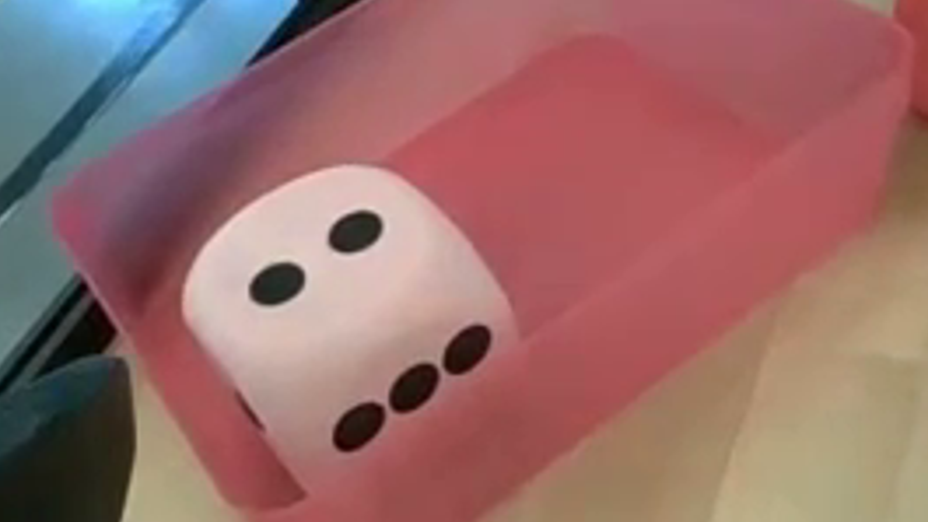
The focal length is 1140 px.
To grasp the pink die at x=341, y=292, the gripper must open about 7.6 cm.
The camera sees the pink tray at a depth of 48.2 cm.
Looking through the camera, the pink die at x=341, y=292 is about 32.3 cm away.
